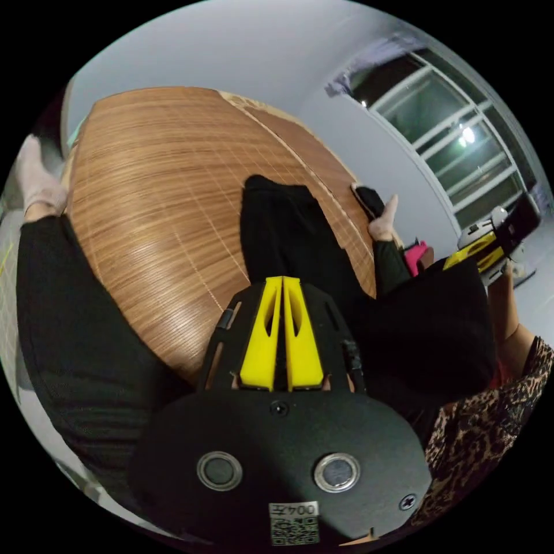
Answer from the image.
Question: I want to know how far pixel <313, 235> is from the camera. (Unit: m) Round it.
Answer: ~0.44m

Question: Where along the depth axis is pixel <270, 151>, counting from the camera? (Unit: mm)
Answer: ~563mm

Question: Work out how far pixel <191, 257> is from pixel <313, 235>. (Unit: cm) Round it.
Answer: ~32cm

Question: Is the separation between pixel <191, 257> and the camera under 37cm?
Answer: Yes

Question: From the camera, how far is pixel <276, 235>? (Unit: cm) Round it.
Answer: ~37cm

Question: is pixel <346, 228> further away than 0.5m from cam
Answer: Yes

